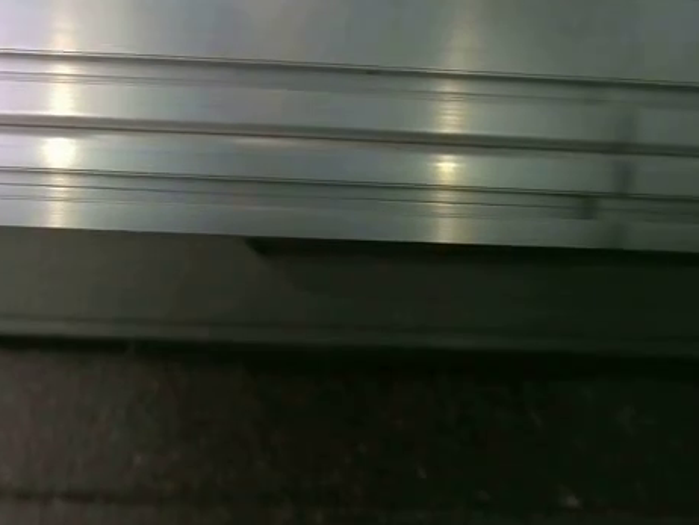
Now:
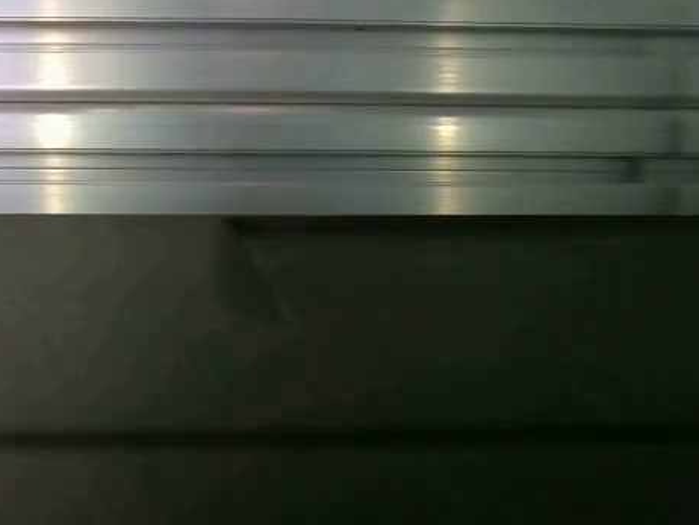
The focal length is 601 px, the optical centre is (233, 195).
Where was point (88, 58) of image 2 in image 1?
[98, 89]
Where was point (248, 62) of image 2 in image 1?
[254, 103]
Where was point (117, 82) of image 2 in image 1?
[126, 116]
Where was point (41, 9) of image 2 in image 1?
[55, 44]
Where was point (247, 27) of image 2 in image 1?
[254, 70]
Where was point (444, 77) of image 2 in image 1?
[442, 125]
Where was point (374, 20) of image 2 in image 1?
[377, 68]
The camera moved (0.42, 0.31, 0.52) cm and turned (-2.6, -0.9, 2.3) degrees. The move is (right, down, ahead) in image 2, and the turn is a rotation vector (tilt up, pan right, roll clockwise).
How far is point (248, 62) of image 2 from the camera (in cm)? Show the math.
Same point in image 1: (254, 103)
Lens distortion: small
With the camera's turn undone = (254, 103) rotated by (2.6, 0.9, -2.3) degrees = (259, 74)
Shift in y = 74 − 62 = 12 px
Pixels from centre = 74 − 195 = -121 px
Depth = (focal length × move down − pixels from centre × move ahead) / shift = (601 × 0.31 − (-121) × 0.52) / 12 = (186.31 − (-62.92)) / 12 = 249.23 / 12 = 20.8 cm
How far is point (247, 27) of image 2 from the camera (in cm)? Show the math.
Same point in image 1: (254, 70)
Lens distortion: small
With the camera's turn undone = (254, 70) rotated by (2.6, 0.9, -2.3) degrees = (258, 40)
Shift in y = 40 − 27 = 13 px
Pixels from centre = 40 − 195 = -155 px
Depth = (focal length × move down − pixels from centre × move ahead) / shift = (601 × 0.31 − (-155) × 0.52) / 13 = (186.31 − (-80.6)) / 13 = 266.91 / 13 = 20.5 cm
